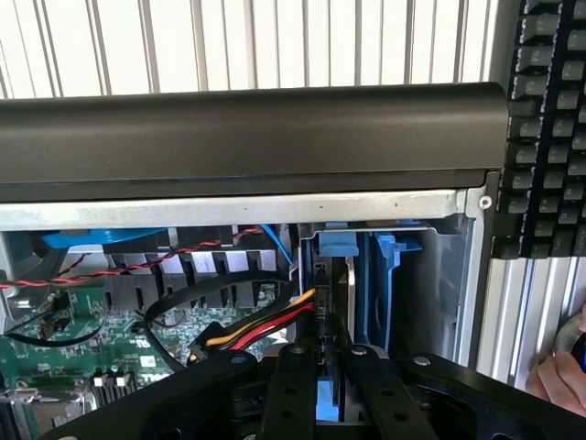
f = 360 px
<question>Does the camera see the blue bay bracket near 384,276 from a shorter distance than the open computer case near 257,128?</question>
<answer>nope</answer>
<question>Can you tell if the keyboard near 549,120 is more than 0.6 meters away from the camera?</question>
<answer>nope</answer>
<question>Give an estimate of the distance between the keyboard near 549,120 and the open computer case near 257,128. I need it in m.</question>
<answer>0.245 meters</answer>
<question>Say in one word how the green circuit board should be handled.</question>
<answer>Gently</answer>
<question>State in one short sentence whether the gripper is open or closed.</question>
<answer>The gripper's jaws look closed or nearly closed.</answer>
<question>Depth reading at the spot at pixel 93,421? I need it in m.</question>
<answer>0.074 meters</answer>
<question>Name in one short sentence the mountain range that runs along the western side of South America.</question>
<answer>The Andes run along the western side of South America.</answer>
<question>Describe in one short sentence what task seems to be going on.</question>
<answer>Someone seems to be working on the inside of an opened desktop computer.</answer>
